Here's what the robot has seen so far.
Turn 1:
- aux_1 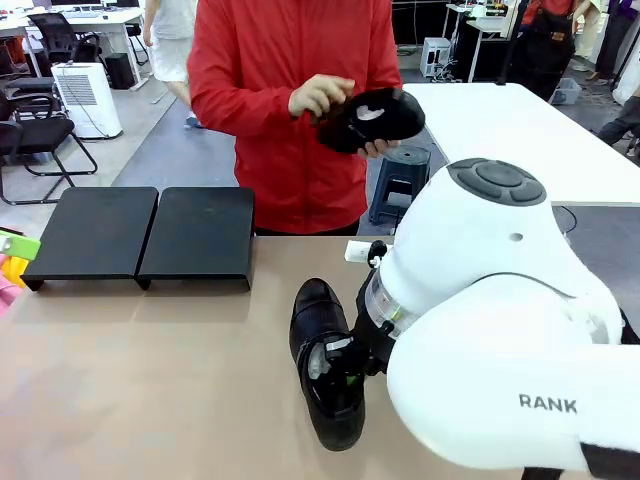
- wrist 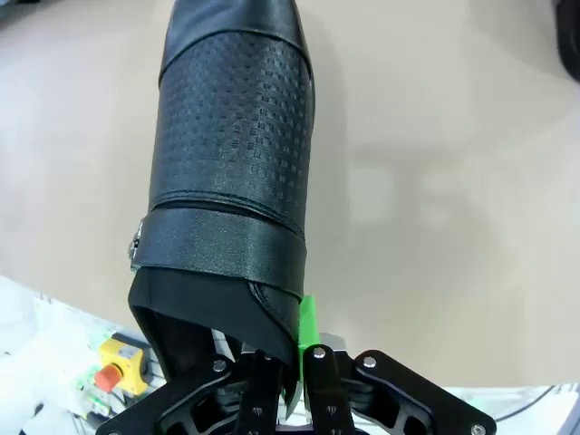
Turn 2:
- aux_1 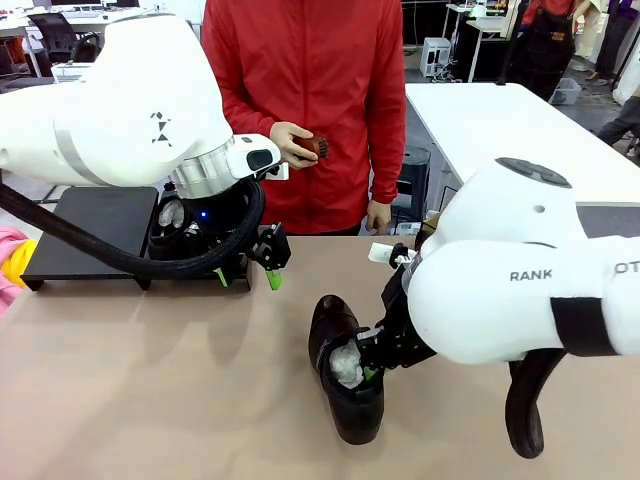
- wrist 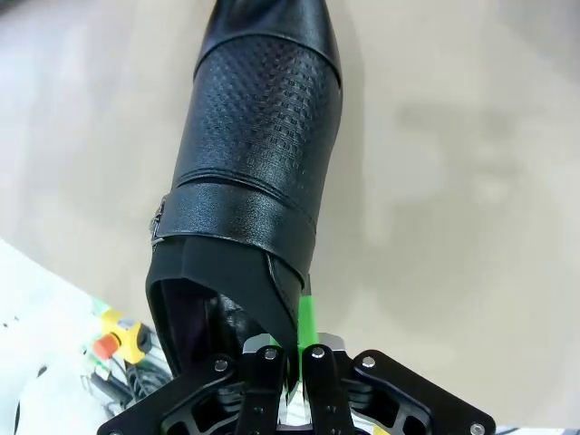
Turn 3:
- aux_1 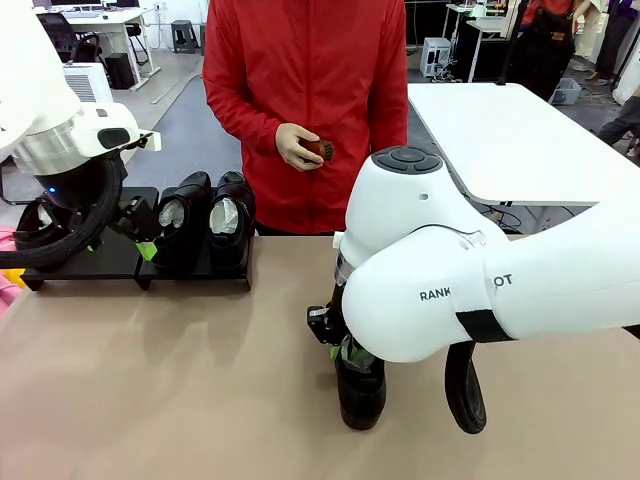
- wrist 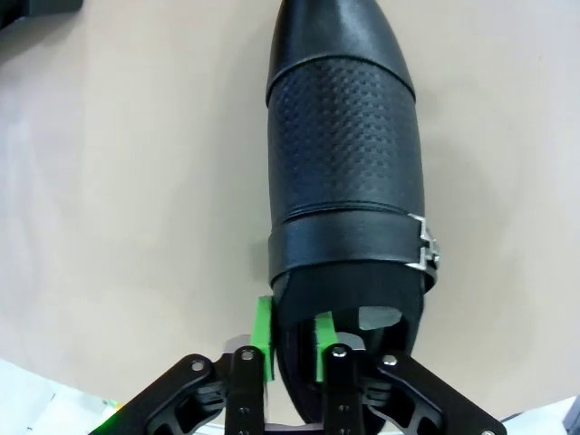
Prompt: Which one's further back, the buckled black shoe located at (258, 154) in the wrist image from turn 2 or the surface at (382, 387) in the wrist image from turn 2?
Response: the buckled black shoe located at (258, 154) in the wrist image from turn 2

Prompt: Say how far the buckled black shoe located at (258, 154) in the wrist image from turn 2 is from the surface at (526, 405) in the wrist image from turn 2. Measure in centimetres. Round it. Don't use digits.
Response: thirty-two centimetres

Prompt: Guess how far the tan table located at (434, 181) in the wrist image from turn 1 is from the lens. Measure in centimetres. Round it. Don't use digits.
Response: twenty-four centimetres

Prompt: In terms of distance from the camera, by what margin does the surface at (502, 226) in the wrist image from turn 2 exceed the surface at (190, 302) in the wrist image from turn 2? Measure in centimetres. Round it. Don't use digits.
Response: five centimetres

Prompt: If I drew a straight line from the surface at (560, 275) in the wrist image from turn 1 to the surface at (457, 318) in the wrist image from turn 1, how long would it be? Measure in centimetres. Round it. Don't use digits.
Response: eleven centimetres

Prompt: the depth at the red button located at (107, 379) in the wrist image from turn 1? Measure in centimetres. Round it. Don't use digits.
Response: forty-one centimetres

